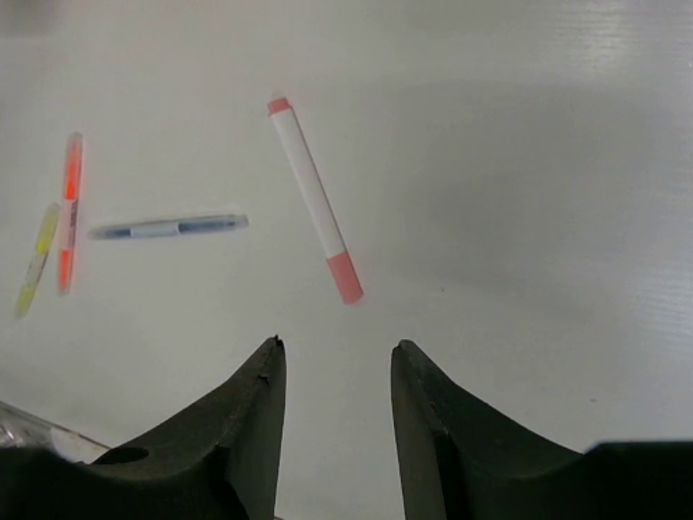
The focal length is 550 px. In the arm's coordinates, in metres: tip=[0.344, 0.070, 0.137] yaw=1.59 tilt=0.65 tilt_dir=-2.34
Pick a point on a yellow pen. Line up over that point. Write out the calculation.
Yellow pen: pixel (52, 216)
Spot straight below the gripper: (485, 205)
Gap right in the picture ≈ -0.344 m
Gap up in the picture ≈ -0.055 m
Picture right, in the arm's axes = (cos(yaw), sin(yaw)) = (cos(1.59), sin(1.59)) = (-0.019, 1.000)
Picture up, in the arm's axes = (-sin(yaw), cos(yaw)) = (-1.000, -0.019)
Move = gap right × picture right + gap up × picture up = -0.344 × (-0.019, 1.000) + (-0.055) × (-1.000, -0.019) = (0.062, -0.343) m
Goal = tip + move = (0.344, 0.070) + (0.062, -0.343) = (0.406, -0.273) m
Distance to move = √(0.062² + (-0.343)²) = 0.349 m
Already lined up (within 0.02 m)? 0.349 ≥ 0.02, so no
